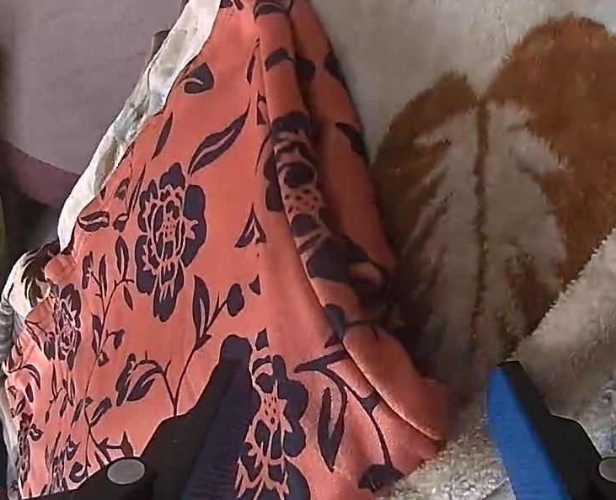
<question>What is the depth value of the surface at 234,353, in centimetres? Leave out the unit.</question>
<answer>17.5</answer>
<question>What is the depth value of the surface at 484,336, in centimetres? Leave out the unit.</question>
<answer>14.1</answer>
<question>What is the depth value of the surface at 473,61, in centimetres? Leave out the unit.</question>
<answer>16.6</answer>
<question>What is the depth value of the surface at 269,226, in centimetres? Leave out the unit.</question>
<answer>15.3</answer>
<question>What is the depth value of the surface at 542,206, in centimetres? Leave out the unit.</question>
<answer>13.6</answer>
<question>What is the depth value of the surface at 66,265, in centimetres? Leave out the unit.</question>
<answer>36.2</answer>
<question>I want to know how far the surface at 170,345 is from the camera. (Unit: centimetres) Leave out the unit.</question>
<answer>21.9</answer>
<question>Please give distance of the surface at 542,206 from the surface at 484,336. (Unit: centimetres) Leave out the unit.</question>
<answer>4.1</answer>
